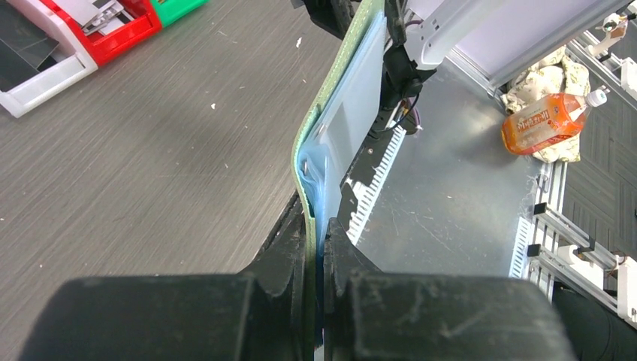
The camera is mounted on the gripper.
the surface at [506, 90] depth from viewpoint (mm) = 866
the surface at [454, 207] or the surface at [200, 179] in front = surface at [200, 179]
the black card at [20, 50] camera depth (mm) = 421
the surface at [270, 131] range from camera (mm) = 564
